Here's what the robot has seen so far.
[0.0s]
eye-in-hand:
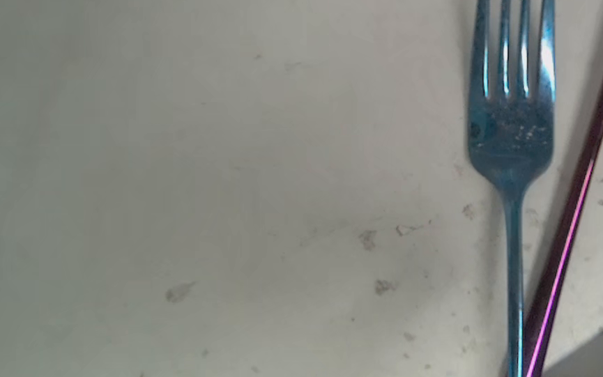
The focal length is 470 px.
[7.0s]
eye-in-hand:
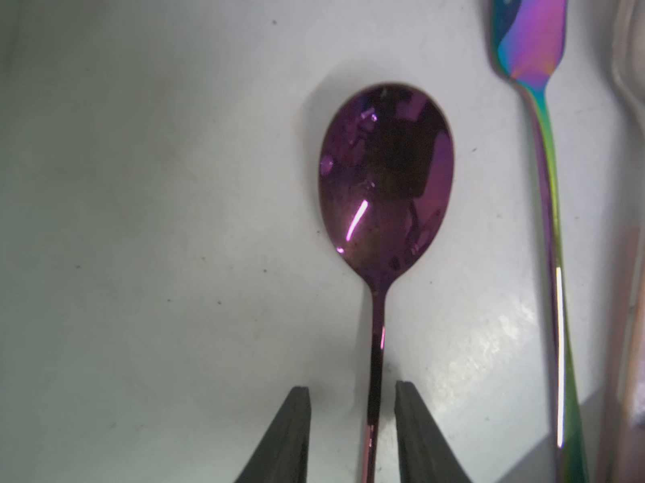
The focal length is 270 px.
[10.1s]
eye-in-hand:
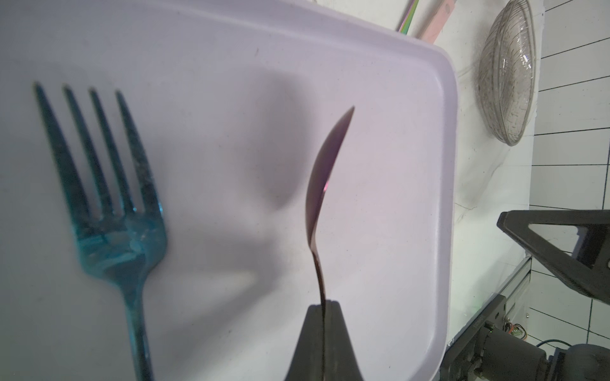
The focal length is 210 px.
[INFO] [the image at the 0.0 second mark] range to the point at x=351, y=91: 12.7 cm.
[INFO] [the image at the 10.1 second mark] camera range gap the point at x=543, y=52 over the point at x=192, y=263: 32.0 cm.
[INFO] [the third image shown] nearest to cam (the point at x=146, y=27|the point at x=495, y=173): The point at x=146, y=27.
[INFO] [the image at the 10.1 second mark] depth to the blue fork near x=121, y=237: 7.5 cm.
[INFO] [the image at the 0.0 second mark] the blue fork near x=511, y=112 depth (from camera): 11.5 cm.
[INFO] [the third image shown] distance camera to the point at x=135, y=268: 7.8 cm.
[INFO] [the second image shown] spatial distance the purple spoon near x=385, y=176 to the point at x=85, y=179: 9.9 cm.
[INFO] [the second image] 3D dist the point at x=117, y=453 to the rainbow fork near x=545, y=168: 17.5 cm.
